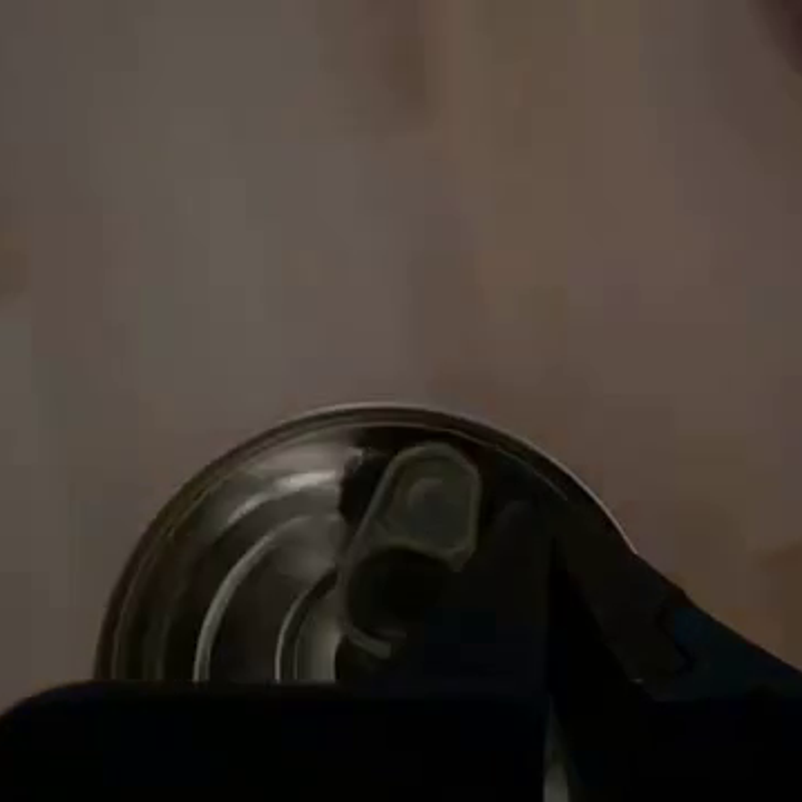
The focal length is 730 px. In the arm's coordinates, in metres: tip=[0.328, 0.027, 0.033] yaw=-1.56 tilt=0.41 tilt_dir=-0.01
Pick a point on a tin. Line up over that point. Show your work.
Tin: pixel (262, 568)
Spot straight below the gripper: (518, 507)
Error right in the picture ≈ -0.051 m
Error up in the picture ≈ -0.011 m
Picture right, in the arm's axes = (cos(yaw), sin(yaw)) = (cos(-1.56), sin(-1.56)) = (0.011, -1.000)
Picture up, in the arm's axes = (-sin(yaw), cos(yaw)) = (1.000, 0.011)
Move = error right · picture right + error up · picture up = -0.051 · (0.011, -1.000) + (-0.011) · (1.000, 0.011) = (-0.012, 0.051) m
Goal = tip + move = (0.328, 0.027) + (-0.012, 0.051) = (0.316, 0.078) m
Length of the move = √((-0.012)² + 0.051²) = 0.052 m
Lined up before the move (within 0.02 m)? 0.052 ≥ 0.02, so no
